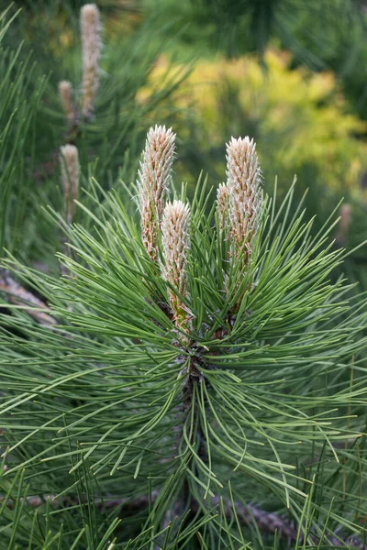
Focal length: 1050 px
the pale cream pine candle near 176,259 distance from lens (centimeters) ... 59.8
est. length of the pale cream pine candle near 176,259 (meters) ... 0.080
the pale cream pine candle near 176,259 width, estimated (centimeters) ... 1.4
